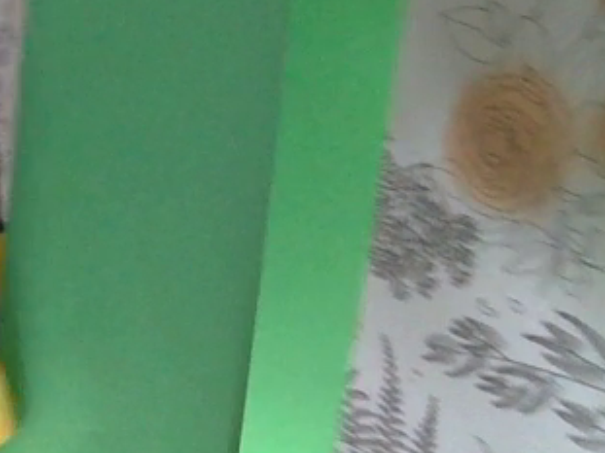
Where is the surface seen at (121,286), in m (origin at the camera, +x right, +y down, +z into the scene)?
(-0.027, 0.009, 0.111)

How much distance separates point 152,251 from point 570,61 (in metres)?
0.141

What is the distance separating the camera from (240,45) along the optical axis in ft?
0.319

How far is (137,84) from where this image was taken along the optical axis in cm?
10.5

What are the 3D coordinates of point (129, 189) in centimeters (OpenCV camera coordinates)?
(-2.5, -0.5, 10.9)

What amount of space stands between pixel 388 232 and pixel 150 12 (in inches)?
6.83

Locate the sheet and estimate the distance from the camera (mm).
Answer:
(141, 133), 106 mm

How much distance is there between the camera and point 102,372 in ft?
0.378

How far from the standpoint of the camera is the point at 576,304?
21.2cm

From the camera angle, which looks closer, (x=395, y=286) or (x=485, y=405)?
(x=485, y=405)

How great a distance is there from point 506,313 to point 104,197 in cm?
15.2

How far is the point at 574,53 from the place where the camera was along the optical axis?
0.671 ft

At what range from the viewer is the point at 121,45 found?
10.5 cm

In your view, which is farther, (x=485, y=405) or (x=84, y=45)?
(x=485, y=405)

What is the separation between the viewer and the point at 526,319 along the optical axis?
22.5 cm

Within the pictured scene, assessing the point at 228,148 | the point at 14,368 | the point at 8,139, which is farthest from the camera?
the point at 8,139

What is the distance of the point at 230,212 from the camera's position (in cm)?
10.1
